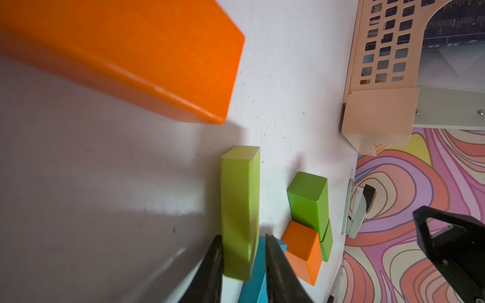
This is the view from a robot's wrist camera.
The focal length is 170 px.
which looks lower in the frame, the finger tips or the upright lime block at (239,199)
The finger tips
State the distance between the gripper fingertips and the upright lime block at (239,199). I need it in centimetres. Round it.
Roughly 3 cm
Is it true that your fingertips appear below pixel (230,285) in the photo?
No
